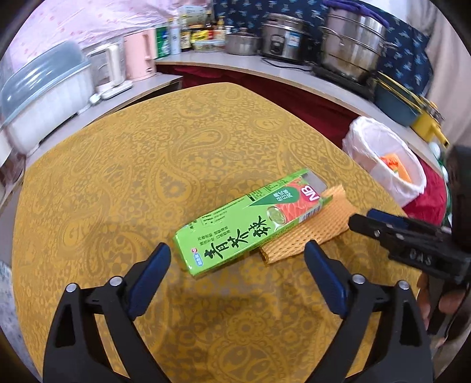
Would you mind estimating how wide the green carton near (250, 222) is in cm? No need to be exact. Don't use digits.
five centimetres
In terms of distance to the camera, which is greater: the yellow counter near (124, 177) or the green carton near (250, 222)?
the yellow counter
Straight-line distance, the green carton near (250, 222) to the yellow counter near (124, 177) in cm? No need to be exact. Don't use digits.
twenty centimetres
